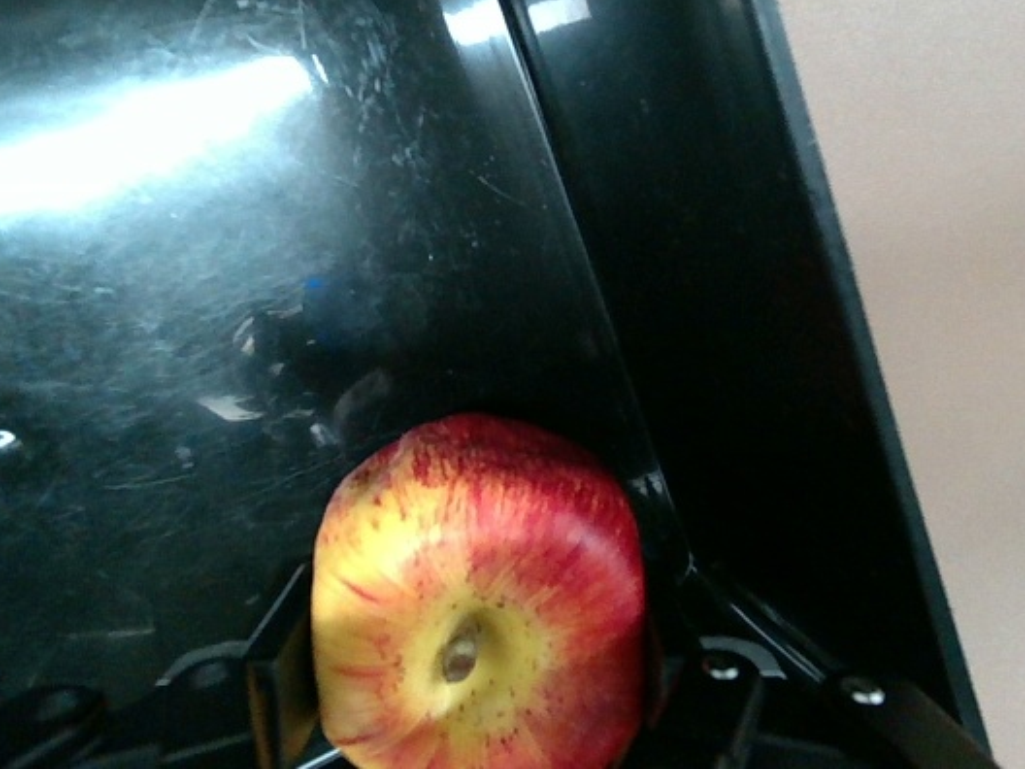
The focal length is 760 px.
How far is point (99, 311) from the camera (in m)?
0.177
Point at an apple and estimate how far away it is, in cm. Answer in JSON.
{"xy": [478, 569], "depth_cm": 12.8}
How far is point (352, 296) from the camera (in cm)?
19.1
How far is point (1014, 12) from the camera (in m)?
0.231
